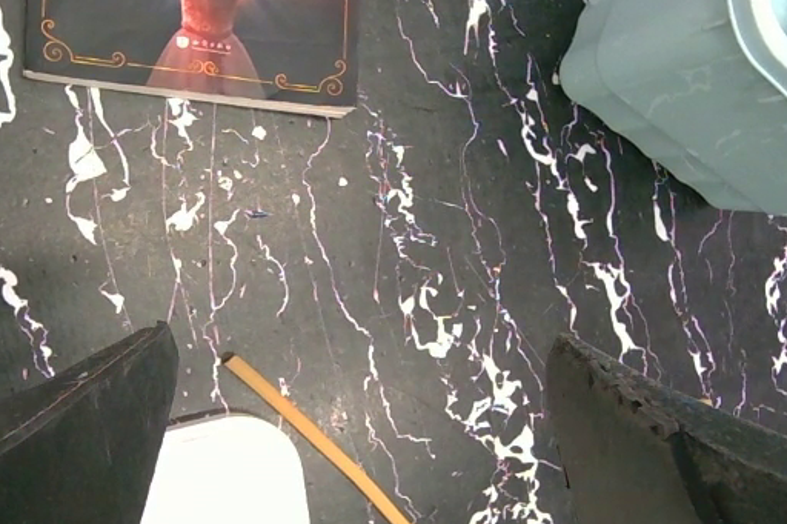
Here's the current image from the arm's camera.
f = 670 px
1. Along the tool's pointing axis, how far past the tip is the teal bin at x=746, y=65 (cm)? Just the number.
16.3
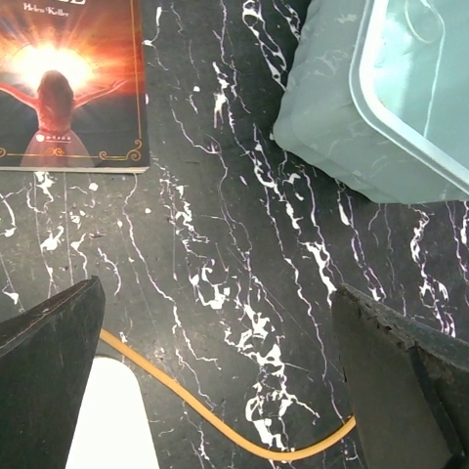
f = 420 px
2. Along the tool's pointing axis, how far past the tip is the teal bin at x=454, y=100 (cm)? Just the number.
33.6
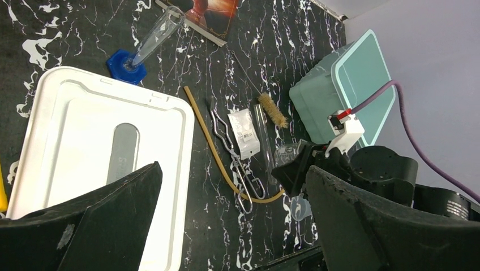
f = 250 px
3. Along the tool's pointing axis, how far past the tip is the dark-covered book (cm)? Just the number.
40.2
